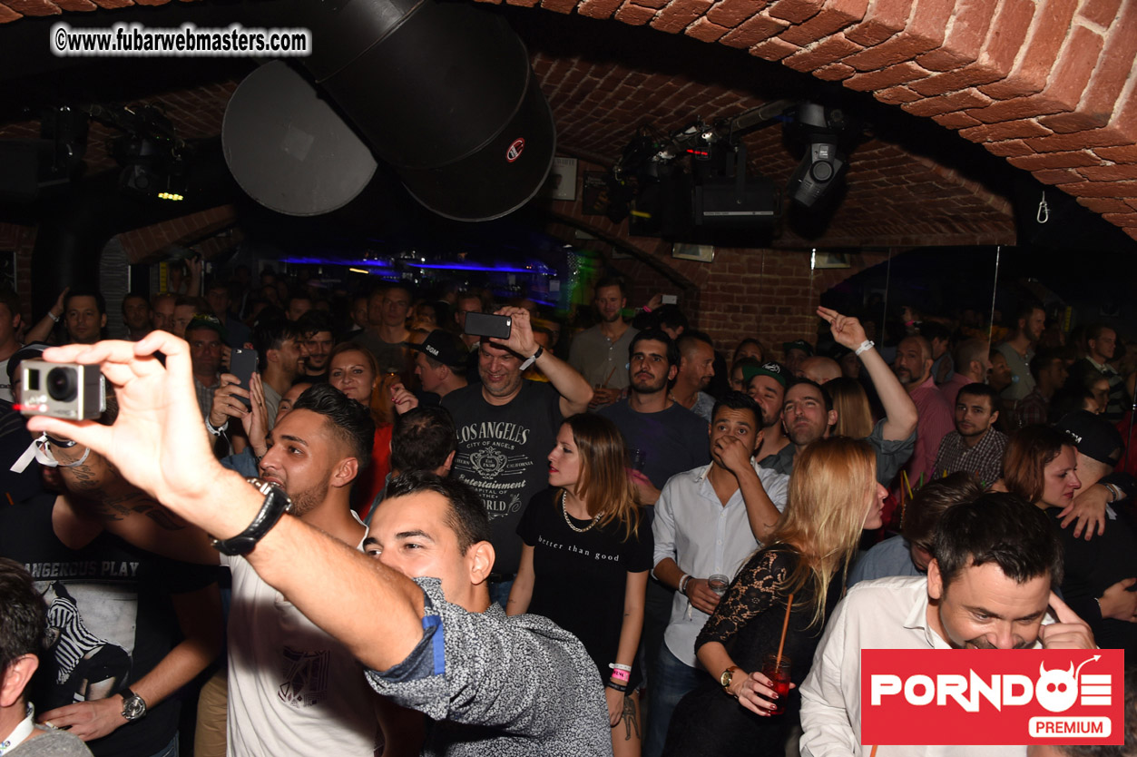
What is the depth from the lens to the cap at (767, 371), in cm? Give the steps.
Edges: (742, 373), (790, 376)
Real size across the view ≈ 18.4 cm
Size in the image = √((790 − 742)² + (376 − 373)²) = 48 px
Focal length ≈ 880 px
Depth = focal length × real size / size in the image = 880 × 18.4 / 48 = 337.3 cm
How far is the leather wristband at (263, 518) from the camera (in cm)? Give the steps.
Edges: (276, 484), (228, 555)
Real size across the view ≈ 6.6 cm
Size in the image = √((276 − 228)² + (555 − 484)²) = 86 px
Depth = focal length × real size / size in the image = 880 × 6.6 / 86 = 67.5 cm
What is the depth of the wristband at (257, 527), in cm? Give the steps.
Edges: (276, 484), (229, 556)
Real size across the view ≈ 6.5 cm
Size in the image = √((276 − 229)² + (556 − 484)²) = 86 px
Depth = focal length × real size / size in the image = 880 × 6.5 / 86 = 66.5 cm
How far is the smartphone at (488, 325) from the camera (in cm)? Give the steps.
Edges: (464, 322), (511, 328)
Real size across the view ≈ 14.5 cm
Size in the image = √((511 − 464)² + (328 − 322)²) = 47 px
Depth = focal length × real size / size in the image = 880 × 14.5 / 47 = 271.5 cm
